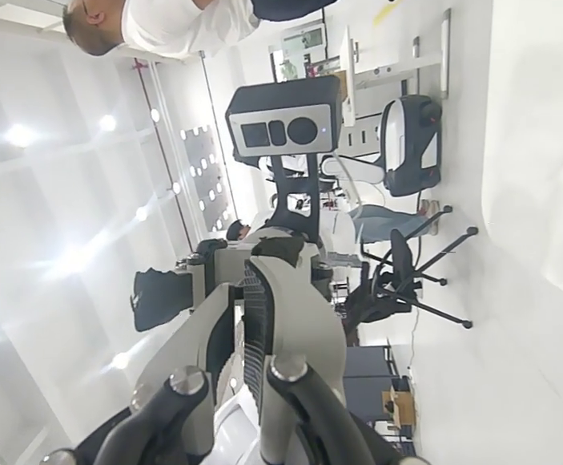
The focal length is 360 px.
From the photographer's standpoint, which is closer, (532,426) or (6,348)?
(532,426)

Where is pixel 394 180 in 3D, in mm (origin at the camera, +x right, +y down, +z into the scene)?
(831, -358, 2927)

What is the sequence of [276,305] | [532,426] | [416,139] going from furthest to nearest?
[416,139]
[532,426]
[276,305]

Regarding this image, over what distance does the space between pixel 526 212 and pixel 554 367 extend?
5.606ft

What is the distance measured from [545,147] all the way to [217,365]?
1.143 ft

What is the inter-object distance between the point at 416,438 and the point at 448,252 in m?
2.677

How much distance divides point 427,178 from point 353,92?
855mm

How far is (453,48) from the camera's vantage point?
2553 millimetres

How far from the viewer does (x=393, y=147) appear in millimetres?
3032

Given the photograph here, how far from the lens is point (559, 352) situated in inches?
63.54

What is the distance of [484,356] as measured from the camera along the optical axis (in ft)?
7.712

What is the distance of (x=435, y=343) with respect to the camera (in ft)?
10.919

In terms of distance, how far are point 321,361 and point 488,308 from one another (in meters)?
2.508

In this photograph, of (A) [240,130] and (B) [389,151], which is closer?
(A) [240,130]

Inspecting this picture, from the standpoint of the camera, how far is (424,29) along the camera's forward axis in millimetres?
3107

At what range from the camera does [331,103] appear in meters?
0.207

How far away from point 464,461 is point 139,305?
11.403 feet

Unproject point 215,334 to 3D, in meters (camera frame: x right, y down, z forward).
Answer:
(-0.020, 0.030, 0.100)

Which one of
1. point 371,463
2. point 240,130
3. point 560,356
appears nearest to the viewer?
point 371,463

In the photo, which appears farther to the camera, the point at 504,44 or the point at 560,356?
the point at 560,356

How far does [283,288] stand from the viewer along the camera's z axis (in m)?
0.106

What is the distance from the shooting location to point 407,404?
4143 mm

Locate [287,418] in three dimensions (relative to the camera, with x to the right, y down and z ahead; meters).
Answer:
(0.001, 0.045, 0.080)
